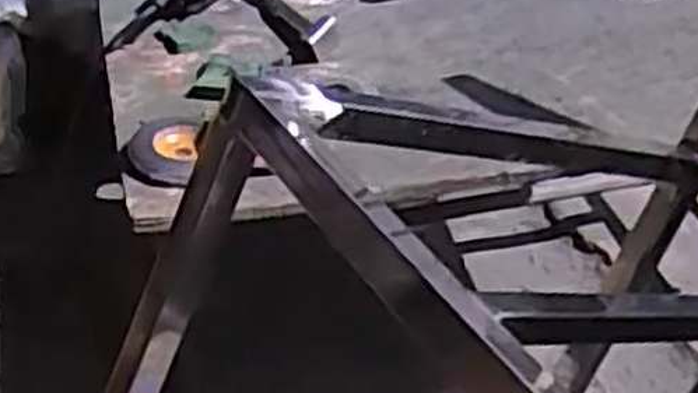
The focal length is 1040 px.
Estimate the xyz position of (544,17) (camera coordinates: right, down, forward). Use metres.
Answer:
(0.210, -0.195, 1.147)

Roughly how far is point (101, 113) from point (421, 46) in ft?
2.189

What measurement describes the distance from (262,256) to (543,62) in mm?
387

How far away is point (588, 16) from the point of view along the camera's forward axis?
1143 mm

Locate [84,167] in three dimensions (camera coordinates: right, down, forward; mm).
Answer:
(-412, -45, 1581)

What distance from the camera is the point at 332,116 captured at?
621 mm

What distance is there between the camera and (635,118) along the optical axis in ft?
3.245

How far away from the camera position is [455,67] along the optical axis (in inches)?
41.17

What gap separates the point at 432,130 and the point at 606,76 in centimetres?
38.9

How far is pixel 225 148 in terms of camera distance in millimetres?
603

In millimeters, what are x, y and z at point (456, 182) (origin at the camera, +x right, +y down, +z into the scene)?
(90, -13, 905)

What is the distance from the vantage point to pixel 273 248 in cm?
120.7

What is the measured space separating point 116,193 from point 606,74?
0.798 meters

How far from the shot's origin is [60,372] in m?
1.152

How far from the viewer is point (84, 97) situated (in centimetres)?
157.2

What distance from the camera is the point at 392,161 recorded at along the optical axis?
867 millimetres
